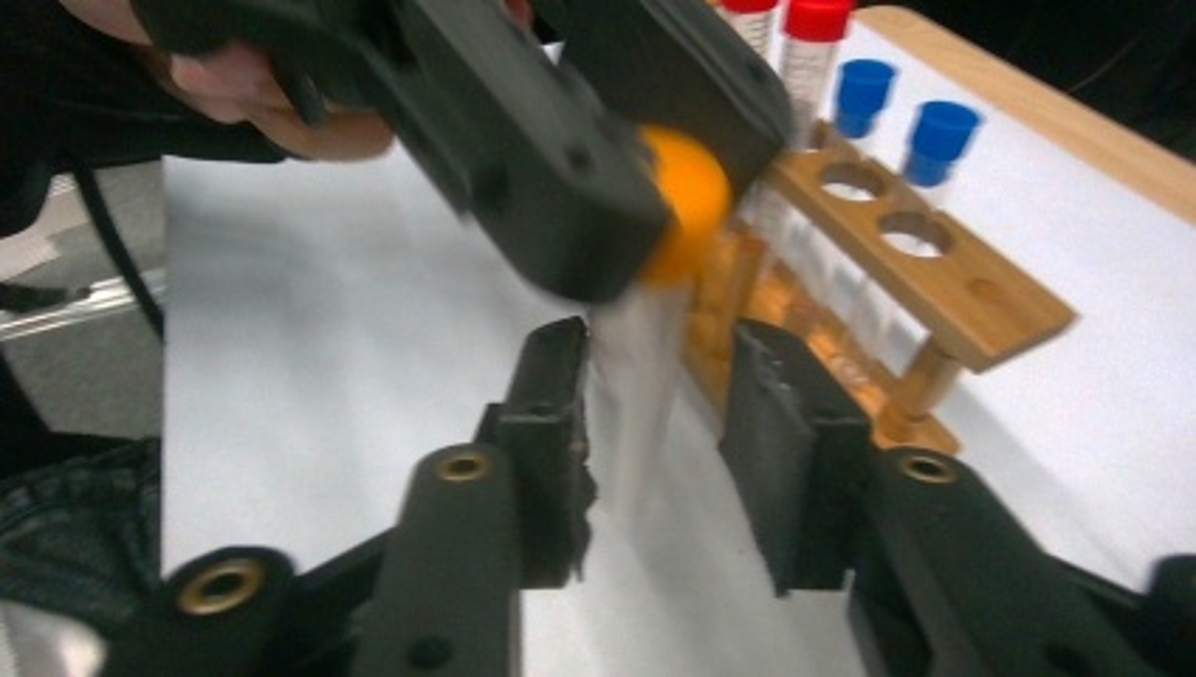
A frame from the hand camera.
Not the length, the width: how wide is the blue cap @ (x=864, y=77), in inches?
roughly 0.6 in
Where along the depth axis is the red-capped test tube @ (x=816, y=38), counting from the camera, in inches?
Maybe 7.6 in.
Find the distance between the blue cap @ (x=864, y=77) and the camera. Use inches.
Around 7.1 in.
